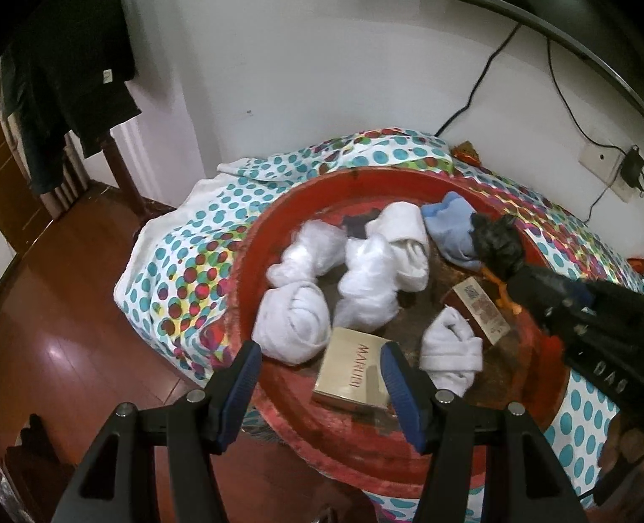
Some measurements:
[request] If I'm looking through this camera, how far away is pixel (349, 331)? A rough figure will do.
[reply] 16 cm.
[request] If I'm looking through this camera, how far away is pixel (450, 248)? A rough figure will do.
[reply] 24 cm.
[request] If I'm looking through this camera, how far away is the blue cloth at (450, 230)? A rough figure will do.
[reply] 24 cm.
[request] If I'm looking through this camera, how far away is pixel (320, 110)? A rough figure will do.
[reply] 49 cm.
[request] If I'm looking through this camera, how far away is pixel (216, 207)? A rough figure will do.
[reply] 53 cm.
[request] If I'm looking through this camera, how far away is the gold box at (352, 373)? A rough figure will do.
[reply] 14 cm.
